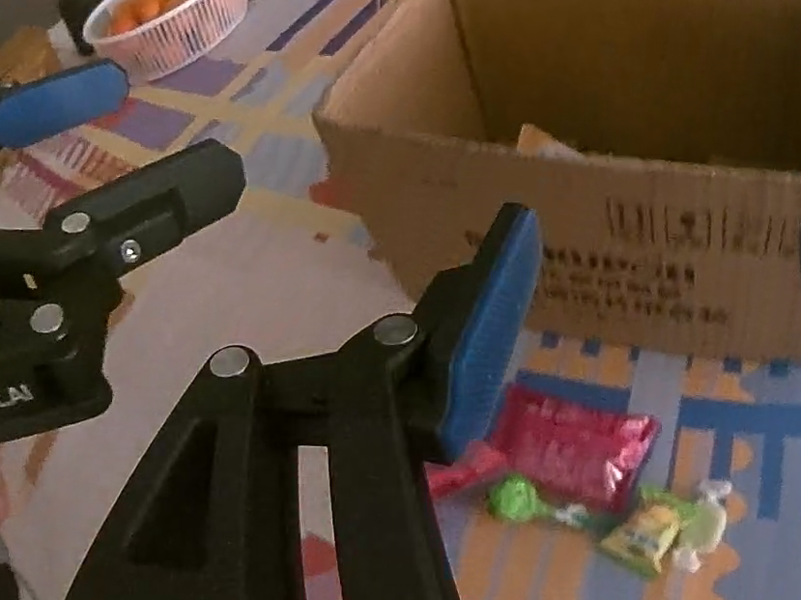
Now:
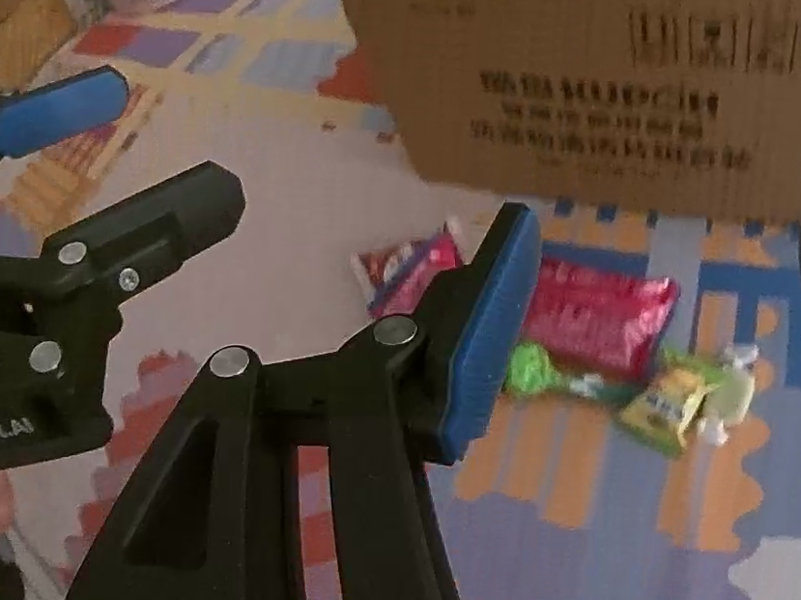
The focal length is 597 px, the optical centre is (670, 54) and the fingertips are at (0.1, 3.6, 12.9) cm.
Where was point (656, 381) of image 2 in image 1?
[634, 517]
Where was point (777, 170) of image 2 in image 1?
[754, 324]
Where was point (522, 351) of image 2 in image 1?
[510, 481]
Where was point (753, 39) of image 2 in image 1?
[728, 228]
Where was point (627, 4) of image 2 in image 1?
[604, 195]
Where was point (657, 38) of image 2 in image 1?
[634, 223]
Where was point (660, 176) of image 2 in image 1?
[641, 322]
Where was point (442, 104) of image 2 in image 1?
[428, 250]
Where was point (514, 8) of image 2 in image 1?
[494, 187]
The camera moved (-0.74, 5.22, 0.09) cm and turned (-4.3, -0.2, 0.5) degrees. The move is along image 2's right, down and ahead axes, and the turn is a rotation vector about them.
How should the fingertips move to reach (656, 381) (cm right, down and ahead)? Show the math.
In image 1: (634, 517)
Lens distortion: too large to triangulate
Estimated depth ≈ 21.0 cm
Right of the camera ≈ -0.5 cm
Down from the camera ≈ 12.9 cm
From the fingertips = (right, down, depth) - fingertips = (-0.5, 12.9, 21.0) - (0.1, 3.6, 12.9) = (-0.6, 9.3, 8.1) cm
Between the fingers? no
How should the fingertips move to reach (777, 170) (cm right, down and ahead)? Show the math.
In image 1: (754, 324)
Lens distortion: too large to triangulate
Estimated depth ≈ 25.7 cm
Right of the camera = (x - centre x) * depth / focal length = (777 - 670) * 25.7 / 597 = 4.6 cm
Down from the camera = (y - centre y) * depth / focal length = (170 - 54) * 25.7 / 597 = 5.0 cm
From the fingertips = (right, down, depth) - fingertips = (4.6, 5.0, 25.7) - (0.1, 3.6, 12.9) = (4.5, 1.4, 12.8) cm
Between the fingers? no
